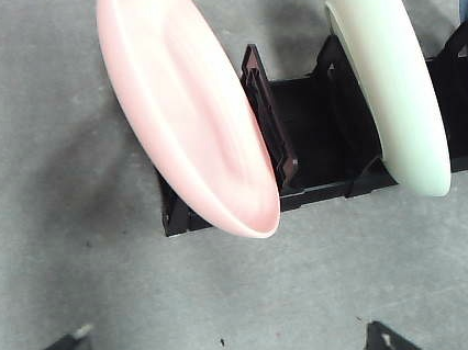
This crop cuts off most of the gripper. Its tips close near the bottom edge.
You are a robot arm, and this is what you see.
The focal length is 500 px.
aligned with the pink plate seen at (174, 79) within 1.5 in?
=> nope
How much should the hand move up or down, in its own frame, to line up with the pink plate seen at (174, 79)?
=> up: 4.3 cm
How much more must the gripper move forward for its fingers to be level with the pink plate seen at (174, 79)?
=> 22.9 cm
